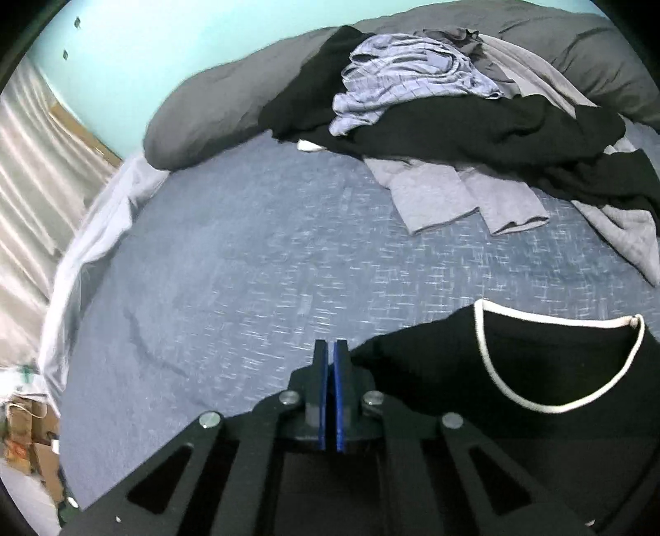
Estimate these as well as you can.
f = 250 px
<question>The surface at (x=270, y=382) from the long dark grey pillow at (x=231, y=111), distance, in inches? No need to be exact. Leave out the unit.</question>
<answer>23</answer>
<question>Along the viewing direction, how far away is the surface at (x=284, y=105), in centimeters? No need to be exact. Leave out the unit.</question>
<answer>37</answer>
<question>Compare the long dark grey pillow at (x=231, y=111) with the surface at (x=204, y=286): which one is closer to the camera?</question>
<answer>surface at (x=204, y=286)</answer>
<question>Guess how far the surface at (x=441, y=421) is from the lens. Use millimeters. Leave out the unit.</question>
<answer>67</answer>
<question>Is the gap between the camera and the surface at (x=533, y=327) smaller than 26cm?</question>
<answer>yes</answer>
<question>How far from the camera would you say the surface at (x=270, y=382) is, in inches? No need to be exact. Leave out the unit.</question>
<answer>8</answer>
